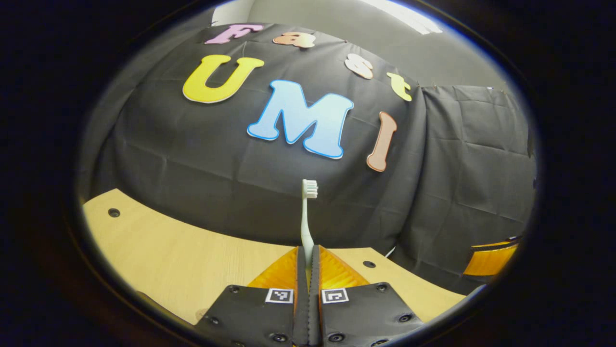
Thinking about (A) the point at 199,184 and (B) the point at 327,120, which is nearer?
(A) the point at 199,184

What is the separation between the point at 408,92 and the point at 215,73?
50.94 inches

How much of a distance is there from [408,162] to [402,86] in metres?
0.68

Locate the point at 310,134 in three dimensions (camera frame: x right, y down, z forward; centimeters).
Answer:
(1.6, -20.3, 62.9)

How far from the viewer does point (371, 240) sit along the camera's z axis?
2.558ft

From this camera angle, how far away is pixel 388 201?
78.2 centimetres

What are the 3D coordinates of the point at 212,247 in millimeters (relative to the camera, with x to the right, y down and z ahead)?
(-274, 237, 343)

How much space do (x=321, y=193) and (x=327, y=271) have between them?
1.841ft

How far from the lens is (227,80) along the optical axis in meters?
0.49

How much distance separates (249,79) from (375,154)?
2.419ft

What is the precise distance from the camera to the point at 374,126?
71.7cm

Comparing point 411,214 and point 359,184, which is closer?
point 359,184

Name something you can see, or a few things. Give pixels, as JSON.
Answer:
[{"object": "white toothbrush", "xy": [305, 217]}]

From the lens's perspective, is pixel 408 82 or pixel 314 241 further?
pixel 408 82

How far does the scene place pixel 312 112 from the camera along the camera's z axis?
628 millimetres

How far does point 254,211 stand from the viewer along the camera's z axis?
0.57 meters

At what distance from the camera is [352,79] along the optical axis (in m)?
0.69

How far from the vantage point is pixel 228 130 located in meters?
0.53
